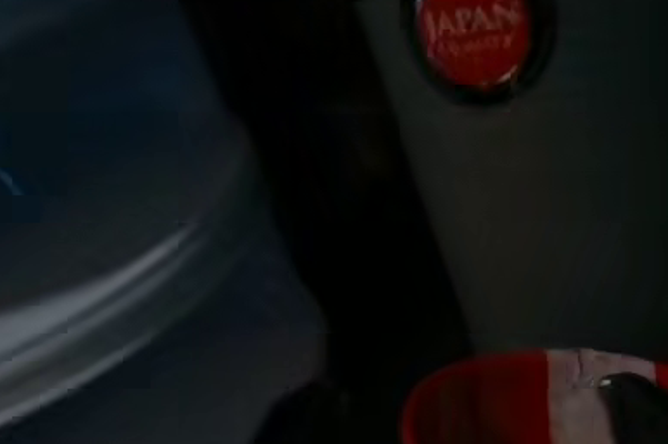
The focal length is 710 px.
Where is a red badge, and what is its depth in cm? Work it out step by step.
Pixel: (475, 21)
Edge pixels: (415, 30), (532, 22)
Size in the image = √((532 - 415)² + (30 - 22)²) = 117 px
True size ≈ 3.4 cm
Depth = focal length · true size / size in the image = 710 · 3.4 / 117 = 20.6 cm
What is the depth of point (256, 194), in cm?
28.9
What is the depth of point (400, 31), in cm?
20.3
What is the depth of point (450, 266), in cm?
27.3
